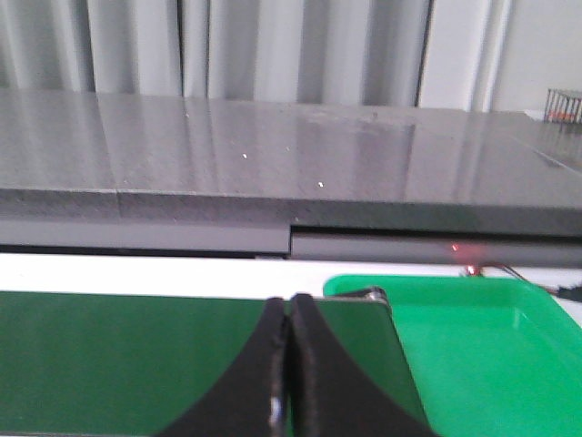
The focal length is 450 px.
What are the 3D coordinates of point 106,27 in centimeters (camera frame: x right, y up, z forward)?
(-42.0, 41.7, 104.6)

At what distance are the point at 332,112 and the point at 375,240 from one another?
50.4cm

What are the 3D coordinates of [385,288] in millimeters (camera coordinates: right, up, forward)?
(114, -94, 525)

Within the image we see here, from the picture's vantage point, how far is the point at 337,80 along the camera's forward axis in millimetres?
1132

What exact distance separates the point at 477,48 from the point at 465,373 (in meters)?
0.891

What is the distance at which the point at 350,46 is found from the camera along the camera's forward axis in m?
1.095

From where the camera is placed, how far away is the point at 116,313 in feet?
1.269

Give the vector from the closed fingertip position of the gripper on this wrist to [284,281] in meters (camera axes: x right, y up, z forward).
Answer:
(-0.008, -0.061, 0.449)

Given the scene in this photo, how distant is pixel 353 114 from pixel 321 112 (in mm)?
75

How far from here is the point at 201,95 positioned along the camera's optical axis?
3.612 feet

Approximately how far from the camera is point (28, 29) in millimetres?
1048

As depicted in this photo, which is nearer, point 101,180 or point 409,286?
point 409,286

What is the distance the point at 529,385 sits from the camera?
0.421 meters

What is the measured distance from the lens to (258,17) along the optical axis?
107.1 centimetres

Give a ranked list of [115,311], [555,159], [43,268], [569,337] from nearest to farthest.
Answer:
1. [115,311]
2. [569,337]
3. [43,268]
4. [555,159]

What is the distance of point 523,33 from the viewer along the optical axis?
107.8 centimetres

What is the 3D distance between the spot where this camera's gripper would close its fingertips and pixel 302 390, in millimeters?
40

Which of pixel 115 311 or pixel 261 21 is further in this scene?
pixel 261 21

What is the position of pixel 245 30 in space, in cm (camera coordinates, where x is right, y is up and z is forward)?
(-10.0, 42.2, 107.1)

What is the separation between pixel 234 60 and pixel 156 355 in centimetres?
87.7

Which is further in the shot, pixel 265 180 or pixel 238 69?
pixel 238 69

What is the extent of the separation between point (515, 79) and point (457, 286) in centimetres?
81.3

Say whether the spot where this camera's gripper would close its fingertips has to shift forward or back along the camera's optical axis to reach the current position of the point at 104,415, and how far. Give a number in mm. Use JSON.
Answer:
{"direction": "forward", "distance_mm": 177}

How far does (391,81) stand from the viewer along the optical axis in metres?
1.140

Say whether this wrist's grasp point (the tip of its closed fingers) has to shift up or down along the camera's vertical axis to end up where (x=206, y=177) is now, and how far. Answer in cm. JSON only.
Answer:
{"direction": "up", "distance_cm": 7.5}

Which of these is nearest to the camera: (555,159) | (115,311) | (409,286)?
(115,311)

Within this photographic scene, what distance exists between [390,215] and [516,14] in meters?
0.773
